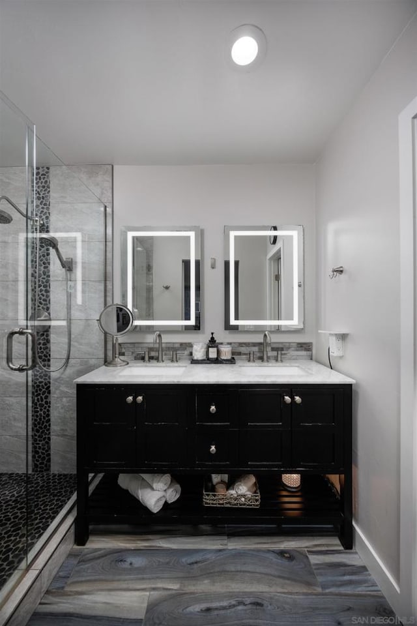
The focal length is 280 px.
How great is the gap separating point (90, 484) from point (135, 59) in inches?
97.5

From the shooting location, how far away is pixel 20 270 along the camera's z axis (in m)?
1.27

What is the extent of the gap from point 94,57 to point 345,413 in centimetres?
215

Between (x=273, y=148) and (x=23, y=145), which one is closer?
(x=23, y=145)

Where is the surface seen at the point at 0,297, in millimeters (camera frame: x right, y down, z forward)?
(-875, -64, 1186)

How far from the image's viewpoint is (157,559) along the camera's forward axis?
1.48 m

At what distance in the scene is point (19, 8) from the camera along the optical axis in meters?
1.08

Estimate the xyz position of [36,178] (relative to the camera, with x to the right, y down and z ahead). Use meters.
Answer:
(-0.97, -0.76, 1.59)

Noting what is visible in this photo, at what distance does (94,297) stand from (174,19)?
1.61 metres

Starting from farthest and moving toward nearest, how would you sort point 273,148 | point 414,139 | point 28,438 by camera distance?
point 273,148 → point 28,438 → point 414,139

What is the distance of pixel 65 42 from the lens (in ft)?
3.97

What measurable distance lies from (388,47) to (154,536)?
2.71 m

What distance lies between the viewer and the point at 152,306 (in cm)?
218

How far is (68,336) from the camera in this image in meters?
1.94

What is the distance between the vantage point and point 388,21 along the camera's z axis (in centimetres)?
112

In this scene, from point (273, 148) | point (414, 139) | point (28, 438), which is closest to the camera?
point (414, 139)

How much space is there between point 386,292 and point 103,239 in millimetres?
1914

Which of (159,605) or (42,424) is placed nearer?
(159,605)

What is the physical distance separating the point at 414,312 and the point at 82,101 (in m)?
1.95

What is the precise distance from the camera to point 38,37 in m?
1.19

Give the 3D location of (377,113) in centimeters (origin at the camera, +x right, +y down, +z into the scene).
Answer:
(82, -96, 136)

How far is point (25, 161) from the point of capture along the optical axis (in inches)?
50.7

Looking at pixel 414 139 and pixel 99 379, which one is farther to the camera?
pixel 99 379
